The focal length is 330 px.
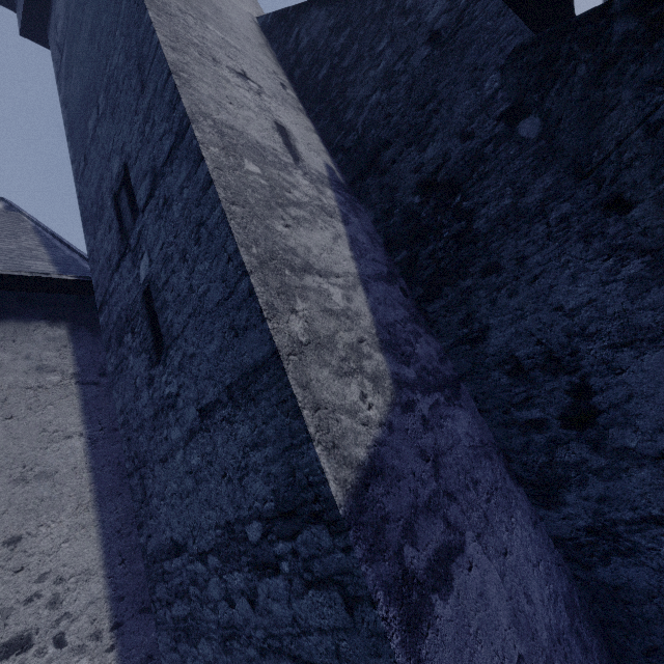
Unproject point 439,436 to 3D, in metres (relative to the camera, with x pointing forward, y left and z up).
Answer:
(2.89, -0.93, -0.91)

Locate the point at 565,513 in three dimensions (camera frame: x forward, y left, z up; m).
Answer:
(3.16, -2.23, -1.73)

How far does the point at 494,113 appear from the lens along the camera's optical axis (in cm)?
351

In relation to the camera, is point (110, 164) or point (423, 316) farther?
point (110, 164)

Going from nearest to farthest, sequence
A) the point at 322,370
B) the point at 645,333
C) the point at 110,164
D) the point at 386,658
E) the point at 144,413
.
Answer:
the point at 386,658 < the point at 322,370 < the point at 645,333 < the point at 144,413 < the point at 110,164

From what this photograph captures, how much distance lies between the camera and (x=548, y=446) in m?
3.25

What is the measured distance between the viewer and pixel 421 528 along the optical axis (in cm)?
217

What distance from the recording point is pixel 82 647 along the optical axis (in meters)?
3.74

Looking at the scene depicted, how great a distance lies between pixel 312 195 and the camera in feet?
12.4

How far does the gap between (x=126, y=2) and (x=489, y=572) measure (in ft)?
22.4

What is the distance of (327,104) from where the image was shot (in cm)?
512

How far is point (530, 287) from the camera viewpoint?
332 centimetres

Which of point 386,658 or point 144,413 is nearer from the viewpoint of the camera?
point 386,658

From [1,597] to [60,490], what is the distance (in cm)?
108

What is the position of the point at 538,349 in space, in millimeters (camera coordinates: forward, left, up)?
(3283, -2047, -169)

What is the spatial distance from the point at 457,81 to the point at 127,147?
3933mm

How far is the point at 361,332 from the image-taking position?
2941mm

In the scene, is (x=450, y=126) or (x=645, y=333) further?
(x=450, y=126)

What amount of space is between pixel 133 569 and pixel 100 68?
6837 mm

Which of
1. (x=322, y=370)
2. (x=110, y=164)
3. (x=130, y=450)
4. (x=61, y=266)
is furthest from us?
(x=61, y=266)

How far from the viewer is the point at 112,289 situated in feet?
14.5

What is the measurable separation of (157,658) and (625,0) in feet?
25.7

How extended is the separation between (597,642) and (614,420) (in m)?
1.87
